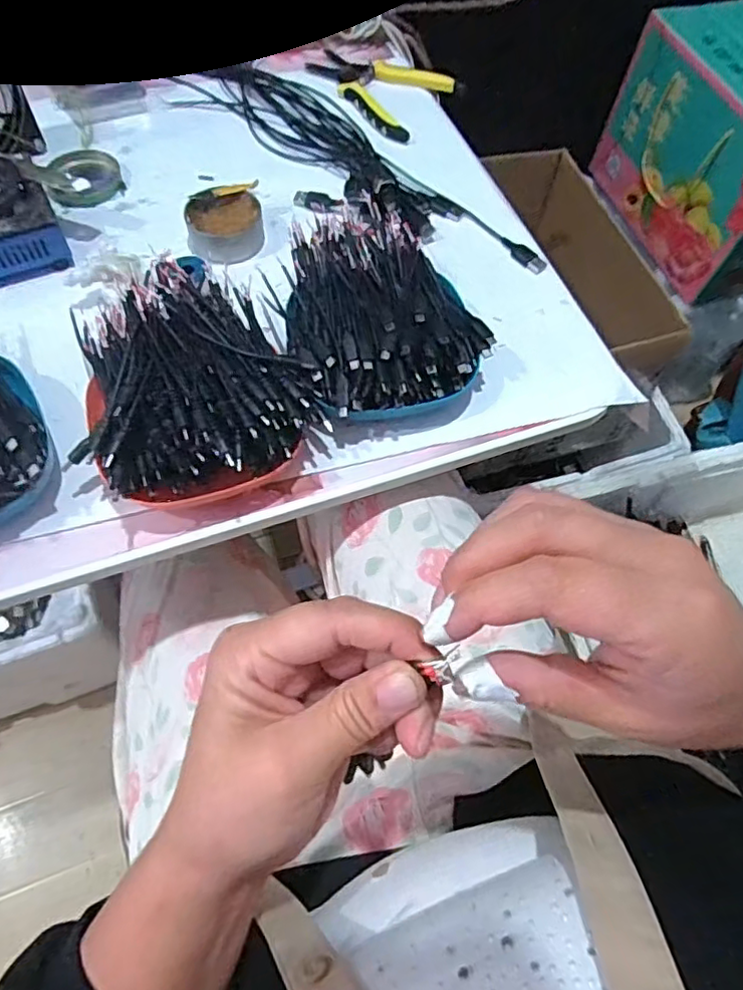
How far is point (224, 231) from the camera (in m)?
0.52
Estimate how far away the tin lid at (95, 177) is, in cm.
56.7
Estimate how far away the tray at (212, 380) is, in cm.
42.6
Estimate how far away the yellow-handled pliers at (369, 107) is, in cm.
65.1
